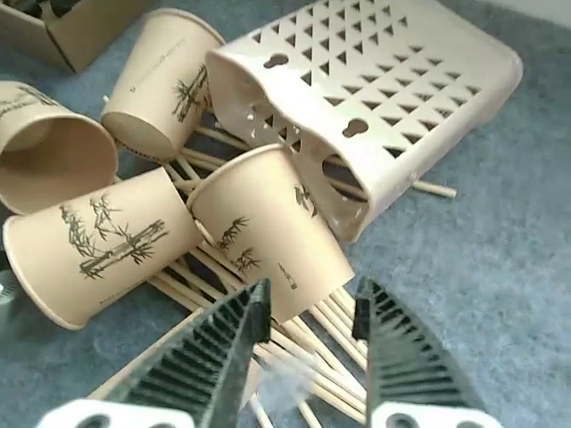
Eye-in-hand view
> If a detector's box for the paper cup @ x=254, y=209 landed squarely on the tan cup @ x=80, y=253, is the box displaced to the right or left of where it belongs?
Left.
> Which side of the image, right or left, is farther from the beige basket @ x=376, y=84?
Left.
> Looking at the front of a transparency of this image, is the tan cup @ x=80, y=253 on the left or right of the paper cup @ x=254, y=209?
Left.
